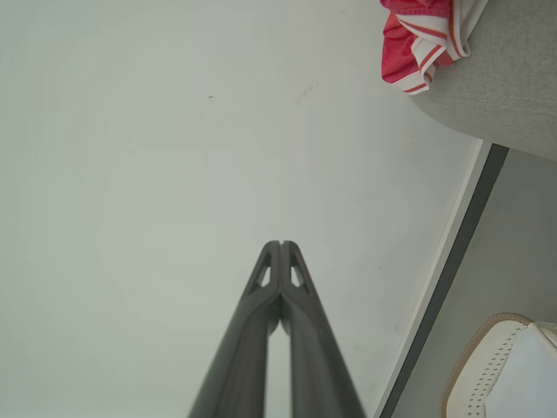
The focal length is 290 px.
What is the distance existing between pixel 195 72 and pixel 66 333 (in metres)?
0.719

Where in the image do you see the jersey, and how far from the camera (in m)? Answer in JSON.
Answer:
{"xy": [419, 46], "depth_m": 0.243}

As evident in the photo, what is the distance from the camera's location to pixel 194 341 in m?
0.732

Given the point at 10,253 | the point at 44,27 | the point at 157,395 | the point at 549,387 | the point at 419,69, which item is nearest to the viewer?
the point at 419,69

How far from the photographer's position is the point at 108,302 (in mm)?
670

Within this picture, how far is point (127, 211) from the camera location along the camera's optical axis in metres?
0.585

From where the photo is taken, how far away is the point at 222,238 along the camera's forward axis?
2.032 ft

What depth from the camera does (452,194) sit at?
1.986ft

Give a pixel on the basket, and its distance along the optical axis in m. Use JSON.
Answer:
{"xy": [494, 337], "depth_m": 0.413}

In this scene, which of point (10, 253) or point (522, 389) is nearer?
point (522, 389)

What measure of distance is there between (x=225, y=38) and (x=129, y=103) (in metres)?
0.201

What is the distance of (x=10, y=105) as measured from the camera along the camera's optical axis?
0.496 metres

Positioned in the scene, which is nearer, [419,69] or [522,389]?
[419,69]

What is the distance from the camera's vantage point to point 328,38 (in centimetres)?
48.6

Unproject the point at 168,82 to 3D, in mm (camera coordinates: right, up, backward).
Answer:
(-191, 217, -501)

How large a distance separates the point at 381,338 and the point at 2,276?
3.138 ft

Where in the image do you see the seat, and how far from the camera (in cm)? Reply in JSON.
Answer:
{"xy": [552, 87], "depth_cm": 17.3}

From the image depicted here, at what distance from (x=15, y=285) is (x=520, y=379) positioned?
3.395ft

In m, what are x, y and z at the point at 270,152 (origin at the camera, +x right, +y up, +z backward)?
(-0.019, 0.107, -0.554)

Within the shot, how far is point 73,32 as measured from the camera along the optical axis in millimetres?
464
